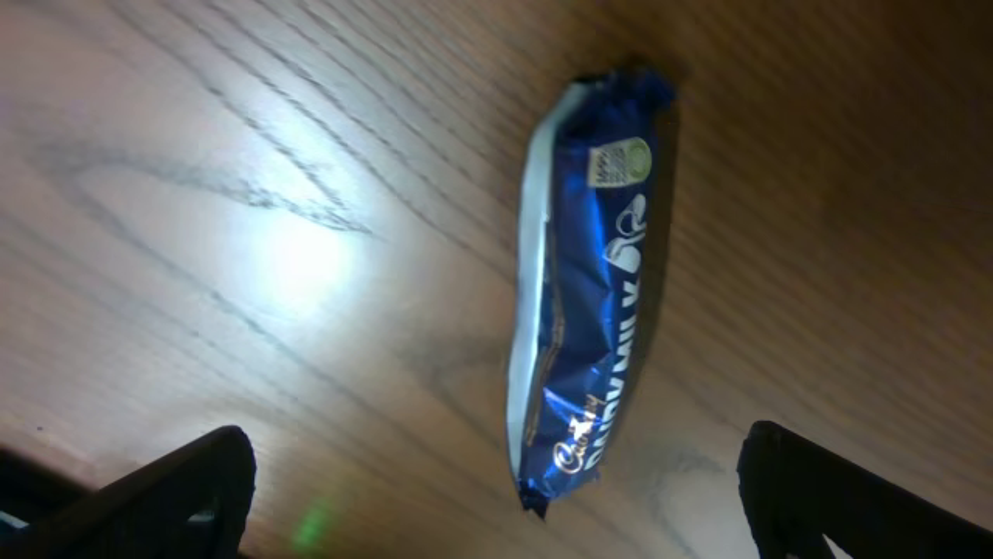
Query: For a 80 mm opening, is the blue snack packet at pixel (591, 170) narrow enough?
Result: Yes
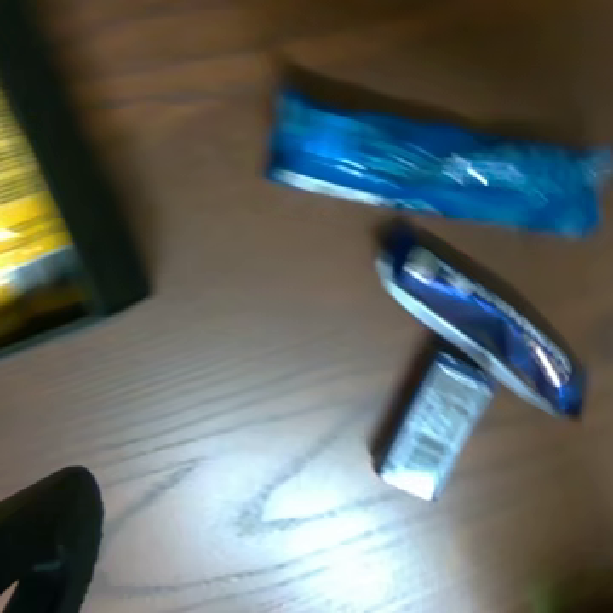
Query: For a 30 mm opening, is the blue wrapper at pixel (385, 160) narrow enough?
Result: No
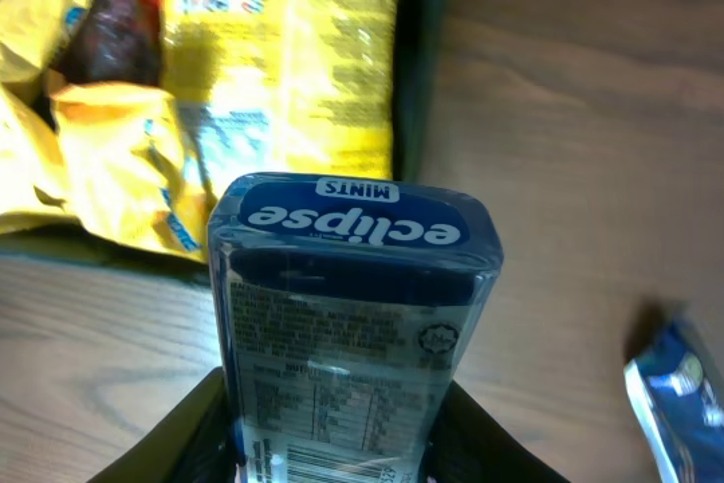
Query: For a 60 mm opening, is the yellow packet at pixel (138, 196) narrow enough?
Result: Yes
